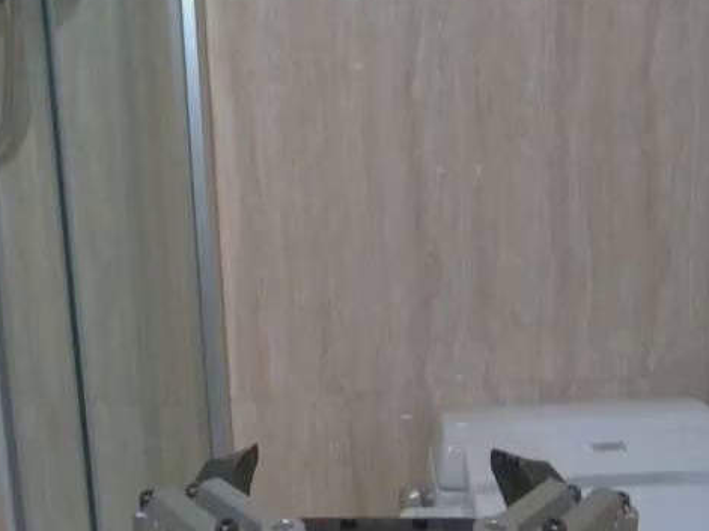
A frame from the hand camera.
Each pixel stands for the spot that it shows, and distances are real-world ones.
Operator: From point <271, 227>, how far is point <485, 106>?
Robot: 40.6cm.
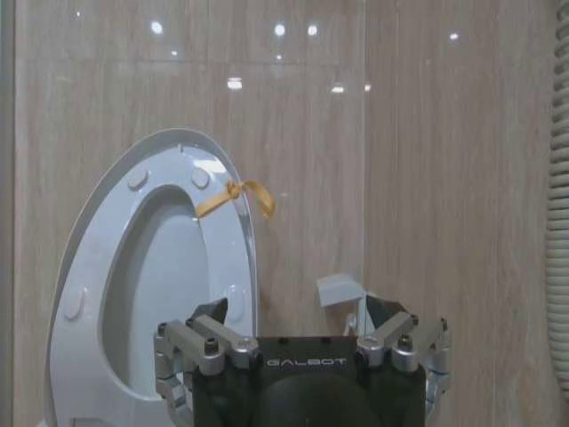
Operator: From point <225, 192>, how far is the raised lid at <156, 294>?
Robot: 21.3cm.
